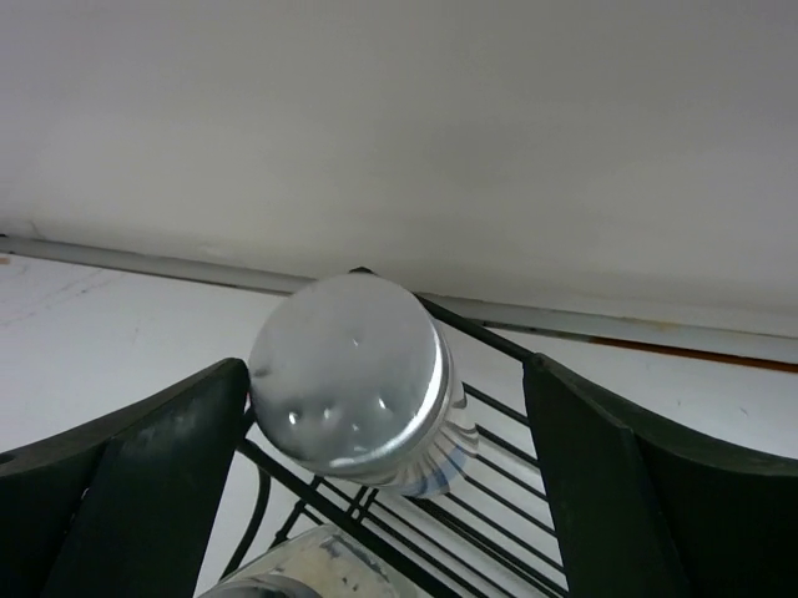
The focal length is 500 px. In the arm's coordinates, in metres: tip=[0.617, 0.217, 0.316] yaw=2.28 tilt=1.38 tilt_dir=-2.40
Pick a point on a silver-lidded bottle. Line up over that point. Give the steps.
Silver-lidded bottle: at (343, 386)
Spot straight below the gripper: (384, 366)
Offset right in the image ≈ -0.008 m
Offset up in the image ≈ -0.010 m
Image right, in the arm's axes = (cos(yaw), sin(yaw)) = (cos(2.28), sin(2.28)) = (-0.651, 0.759)
Image up, in the arm's axes = (-sin(yaw), cos(yaw)) = (-0.759, -0.651)
Move = offset right × image right + offset up × image up = -0.008 × (-0.651, 0.759) + (-0.010) × (-0.759, -0.651) = (0.013, 0.000) m
New position = tip + move = (0.617, 0.217) + (0.013, 0.000) = (0.630, 0.217) m
Distance to move = √(0.013² + 0.000²) = 0.013 m
Lined up before moving (within 0.02 m)? 0.013 < 0.02, so yes
